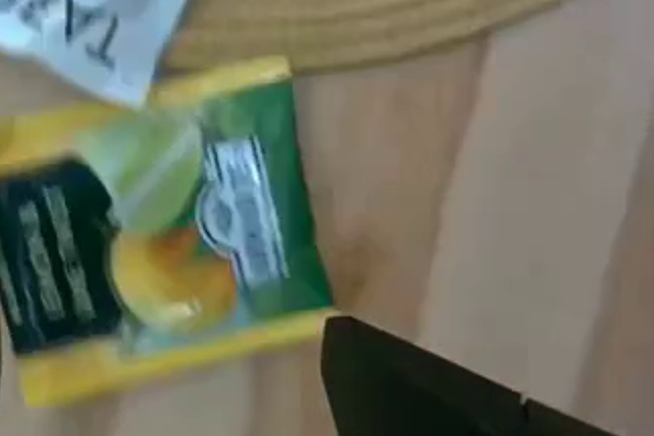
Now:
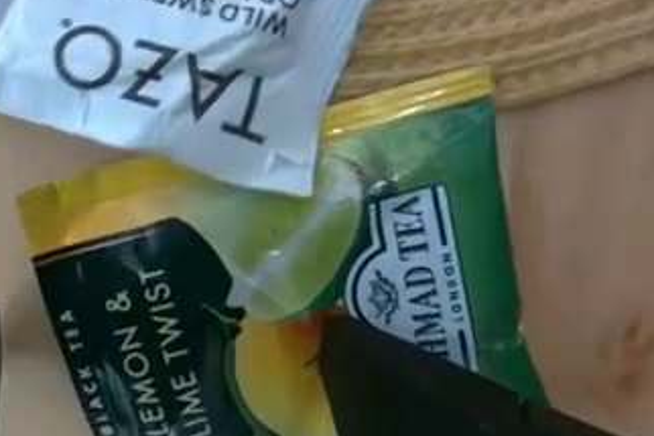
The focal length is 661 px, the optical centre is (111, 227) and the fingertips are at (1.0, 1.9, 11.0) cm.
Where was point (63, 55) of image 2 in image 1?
out of view
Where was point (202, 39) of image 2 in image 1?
out of view
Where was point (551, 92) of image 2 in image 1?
[324, 66]
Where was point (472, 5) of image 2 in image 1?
out of view
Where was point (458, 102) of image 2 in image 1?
[269, 82]
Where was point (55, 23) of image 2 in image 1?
out of view
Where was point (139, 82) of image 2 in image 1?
[30, 9]
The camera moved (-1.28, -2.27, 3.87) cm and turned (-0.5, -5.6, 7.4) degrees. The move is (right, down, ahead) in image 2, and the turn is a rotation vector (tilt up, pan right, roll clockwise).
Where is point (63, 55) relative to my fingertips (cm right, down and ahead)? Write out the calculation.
Match in image 1: out of view, so can't triangulate
Depth ≈ 9.5 cm
Right of the camera = (x − centre x) × depth ÷ focal length = (63 − 111) × 9.5 ÷ 661 = -0.7 cm
Down from the camera = (y − centre y) × depth ÷ focal length = (55 − 227) × 9.5 ÷ 661 = -2.5 cm
From the fingertips = (right, down, depth) − fingertips = (-0.7, -2.5, 9.5) − (1.0, 1.9, 11.0) = (-1.7, -4.4, -1.5) cm
Between the fingers? no
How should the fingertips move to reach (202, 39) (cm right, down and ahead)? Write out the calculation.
Match in image 1: out of view, so can't triangulate
Depth ≈ 9.4 cm
Right of the camera = (x − centre x) × depth ÷ focal length = (202 − 111) × 9.4 ÷ 661 = 1.3 cm
Down from the camera = (y − centre y) × depth ÷ focal length = (39 − 227) × 9.4 ÷ 661 = -2.7 cm
From the fingertips = (right, down, depth) − fingertips = (1.3, -2.7, 9.4) − (1.0, 1.9, 11.0) = (0.3, -4.6, -1.6) cm
Between the fingers? no
